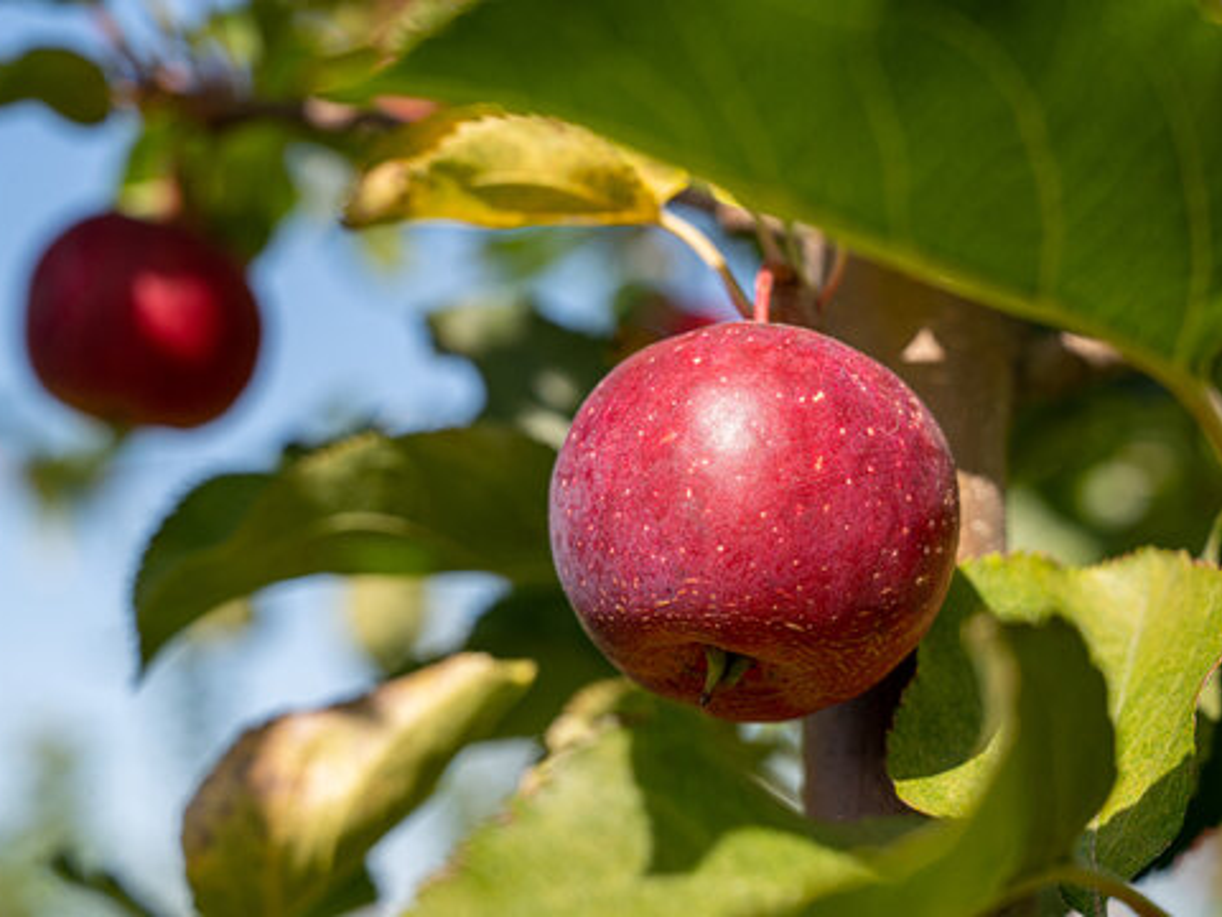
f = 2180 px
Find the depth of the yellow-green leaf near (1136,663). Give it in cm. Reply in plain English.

The depth is 35.5 cm.

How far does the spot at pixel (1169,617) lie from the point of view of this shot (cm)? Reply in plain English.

Somewhere near 35.2 cm.

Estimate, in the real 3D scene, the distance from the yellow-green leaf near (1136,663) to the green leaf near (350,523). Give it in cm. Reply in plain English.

Approximately 18.3 cm.

